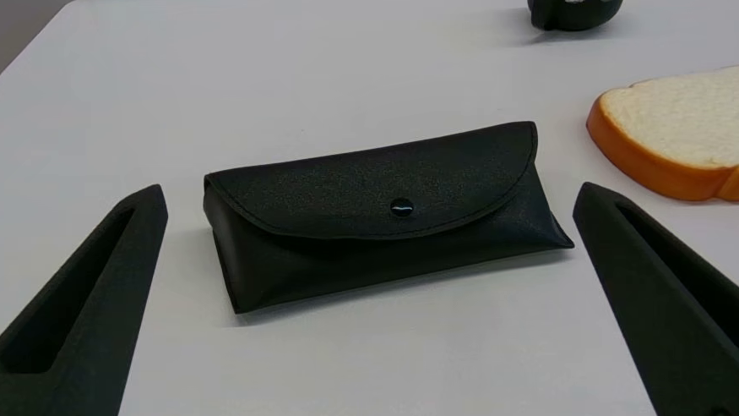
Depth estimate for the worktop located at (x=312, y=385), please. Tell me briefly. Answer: I'd estimate 218 mm.
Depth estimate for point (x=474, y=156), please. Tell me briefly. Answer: I'd estimate 270 mm.
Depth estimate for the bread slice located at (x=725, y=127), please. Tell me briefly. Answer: I'd estimate 317 mm.
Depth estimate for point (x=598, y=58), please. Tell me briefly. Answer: I'd estimate 431 mm.
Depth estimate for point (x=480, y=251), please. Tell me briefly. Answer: I'd estimate 257 mm.
